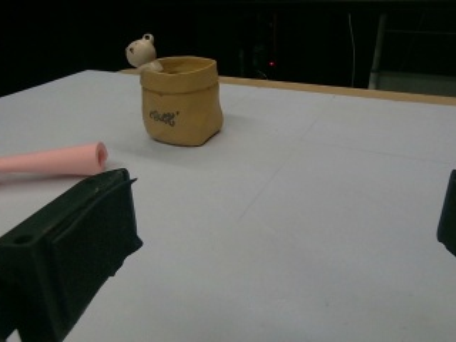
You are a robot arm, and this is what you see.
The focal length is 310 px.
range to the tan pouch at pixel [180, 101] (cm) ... 29
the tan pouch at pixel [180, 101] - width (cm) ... 8
